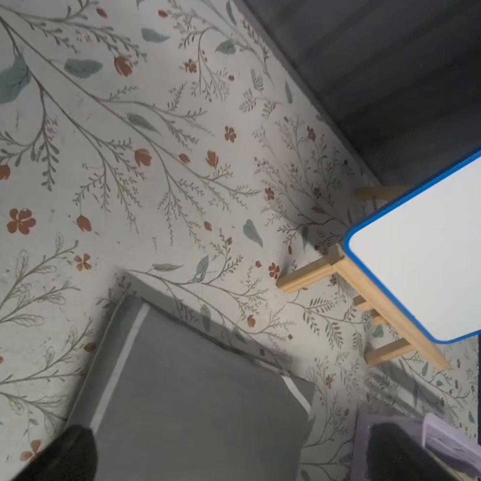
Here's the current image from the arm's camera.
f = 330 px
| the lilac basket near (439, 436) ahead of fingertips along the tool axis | 18.9 centimeters |
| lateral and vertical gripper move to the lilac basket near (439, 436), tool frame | Right 24.4 centimeters, down 26.3 centimeters |
